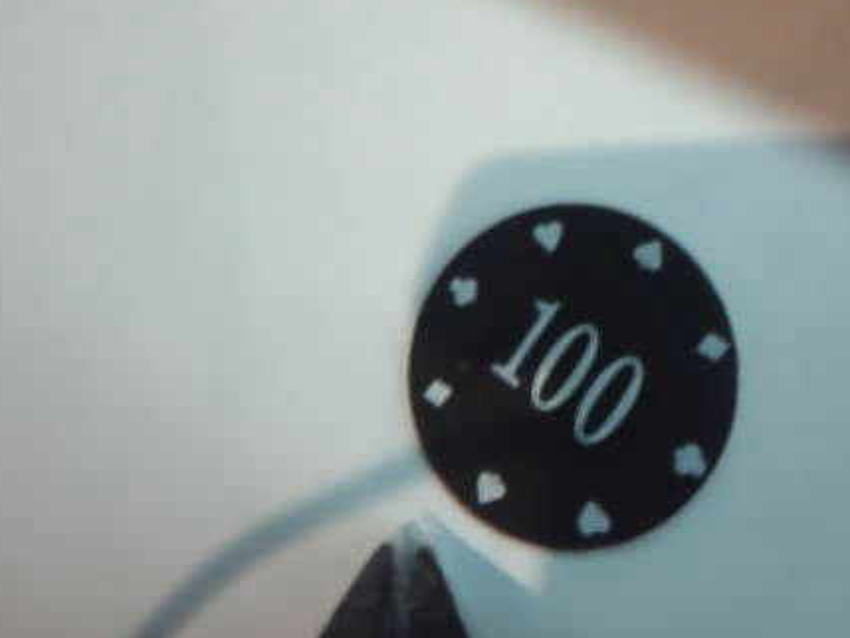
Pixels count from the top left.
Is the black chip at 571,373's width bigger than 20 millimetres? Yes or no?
yes
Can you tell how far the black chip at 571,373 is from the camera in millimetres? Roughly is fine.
105 millimetres
